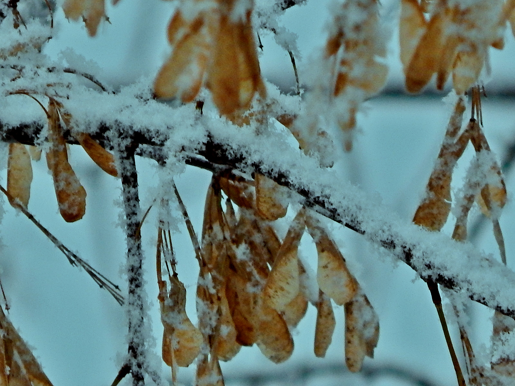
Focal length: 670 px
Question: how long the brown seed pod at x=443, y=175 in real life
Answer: Approx. 0.038 m

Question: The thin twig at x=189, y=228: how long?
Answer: Approx. 0.025 m

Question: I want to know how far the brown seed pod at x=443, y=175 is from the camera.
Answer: Approx. 0.187 m

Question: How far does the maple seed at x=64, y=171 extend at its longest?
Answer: Approx. 0.034 m

